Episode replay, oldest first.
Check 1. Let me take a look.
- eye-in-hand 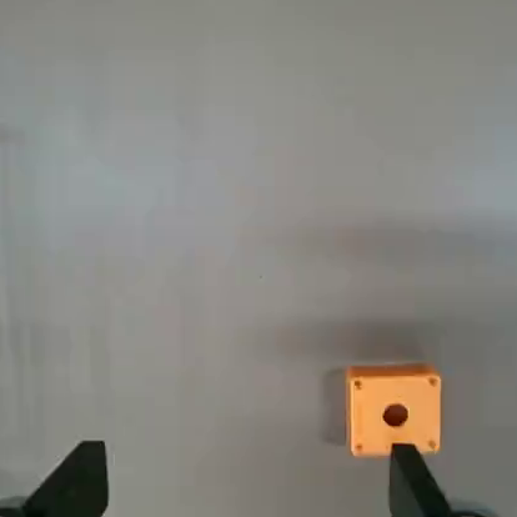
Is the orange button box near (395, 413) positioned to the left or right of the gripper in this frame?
right

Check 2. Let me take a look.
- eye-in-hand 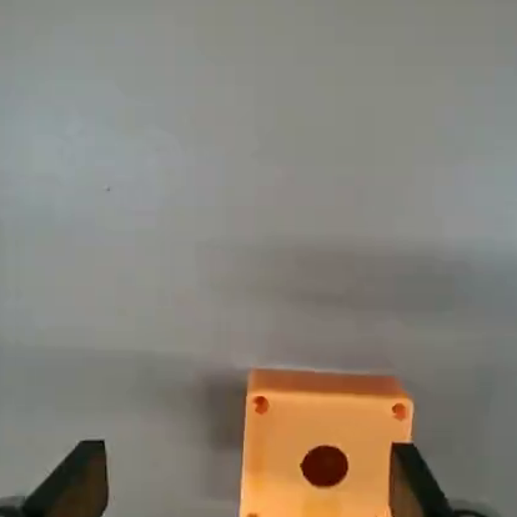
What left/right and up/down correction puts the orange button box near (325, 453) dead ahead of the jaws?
right: 2.9 cm, down: 3.2 cm

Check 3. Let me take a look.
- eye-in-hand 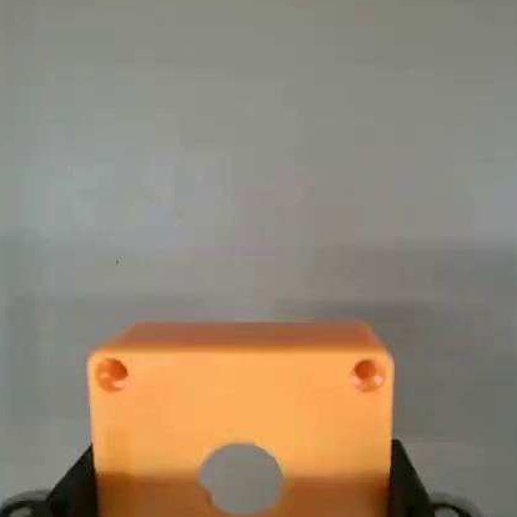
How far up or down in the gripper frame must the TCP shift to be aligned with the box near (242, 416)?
up: 2.4 cm

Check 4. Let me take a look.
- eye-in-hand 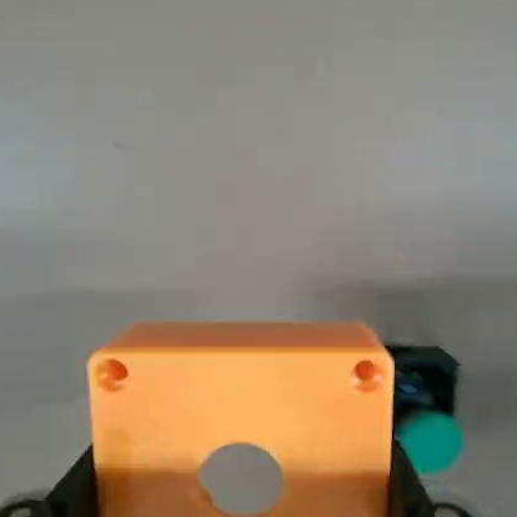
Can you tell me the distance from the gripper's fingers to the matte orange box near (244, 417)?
4.0 cm

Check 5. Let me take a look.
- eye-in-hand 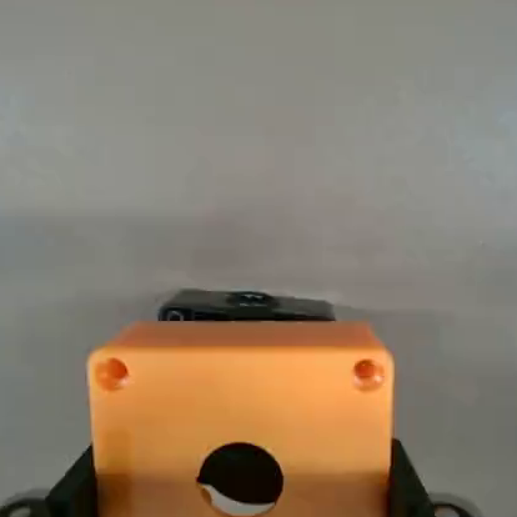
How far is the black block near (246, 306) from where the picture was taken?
19.5 cm

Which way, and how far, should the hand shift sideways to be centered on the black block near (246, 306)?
left: 0.5 cm

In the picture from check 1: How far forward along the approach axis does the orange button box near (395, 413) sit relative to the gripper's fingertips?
25.5 cm

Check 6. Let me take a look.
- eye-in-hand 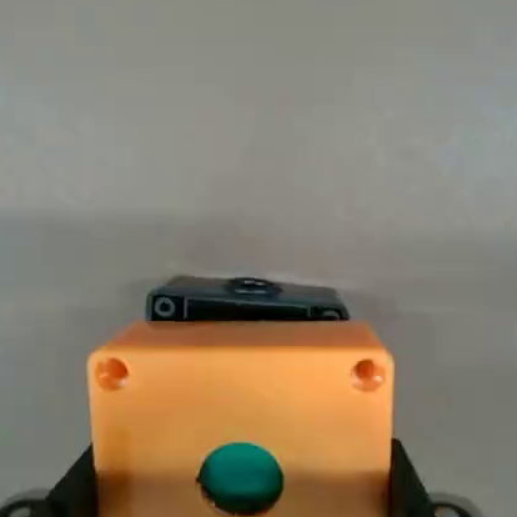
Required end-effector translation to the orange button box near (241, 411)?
left: 0.0 cm, up: 2.5 cm, back: 3.1 cm

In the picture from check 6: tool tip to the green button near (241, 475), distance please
3.1 cm

